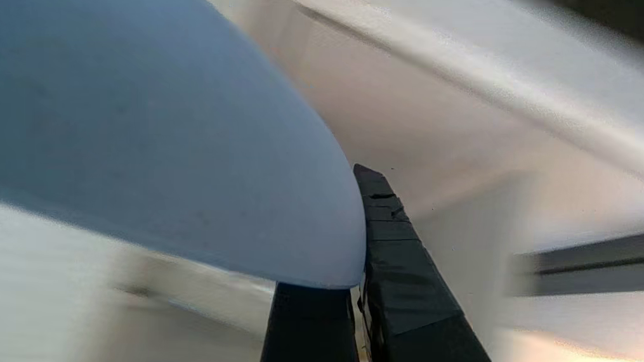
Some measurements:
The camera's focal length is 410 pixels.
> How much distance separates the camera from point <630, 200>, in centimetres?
60.8 centimetres, roughly.
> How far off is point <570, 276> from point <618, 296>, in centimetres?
Around 10.3 centimetres, point to point.
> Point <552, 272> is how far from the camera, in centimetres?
Roughly 91.4 centimetres from the viewpoint.
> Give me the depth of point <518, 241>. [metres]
Estimated at 0.463 metres.
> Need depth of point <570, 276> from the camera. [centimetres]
Around 86.7 centimetres.
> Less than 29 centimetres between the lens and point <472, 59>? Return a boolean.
false
